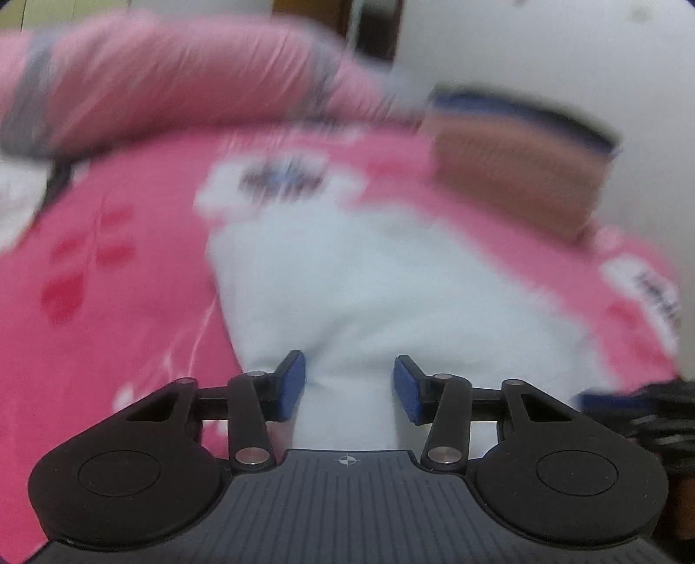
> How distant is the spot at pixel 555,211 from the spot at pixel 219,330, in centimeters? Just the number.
44.3
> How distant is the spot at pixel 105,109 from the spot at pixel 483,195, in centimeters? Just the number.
65.5
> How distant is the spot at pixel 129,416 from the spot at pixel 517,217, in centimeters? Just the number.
50.6
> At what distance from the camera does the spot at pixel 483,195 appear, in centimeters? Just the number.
46.9
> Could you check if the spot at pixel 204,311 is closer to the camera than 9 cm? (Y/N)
N
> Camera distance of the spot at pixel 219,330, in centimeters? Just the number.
18.7
